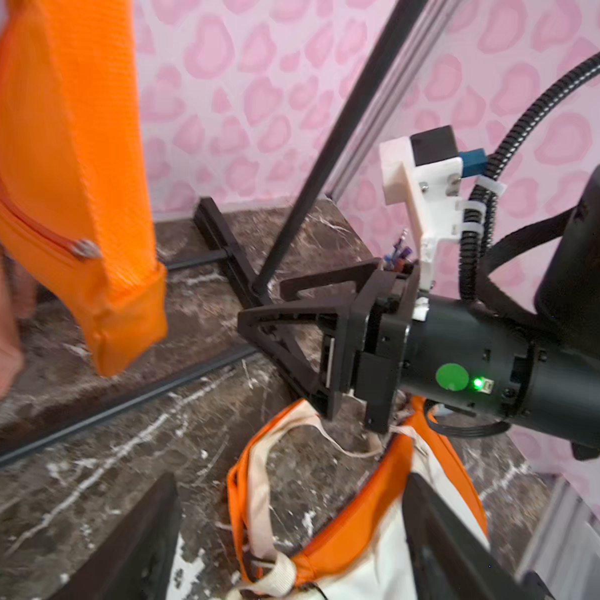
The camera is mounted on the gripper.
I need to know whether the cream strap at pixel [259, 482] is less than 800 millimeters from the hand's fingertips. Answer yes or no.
yes
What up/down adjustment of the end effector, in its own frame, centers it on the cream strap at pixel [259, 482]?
down by 273 millimeters
